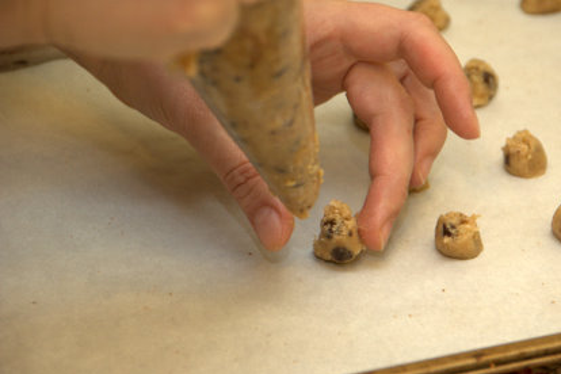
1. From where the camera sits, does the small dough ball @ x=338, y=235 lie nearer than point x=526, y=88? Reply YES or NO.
YES.
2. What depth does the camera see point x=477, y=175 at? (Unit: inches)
19.7
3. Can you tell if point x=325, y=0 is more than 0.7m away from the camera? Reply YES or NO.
NO.
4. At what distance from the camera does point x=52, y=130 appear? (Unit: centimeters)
52.6
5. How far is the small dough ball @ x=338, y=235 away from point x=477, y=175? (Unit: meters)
0.087
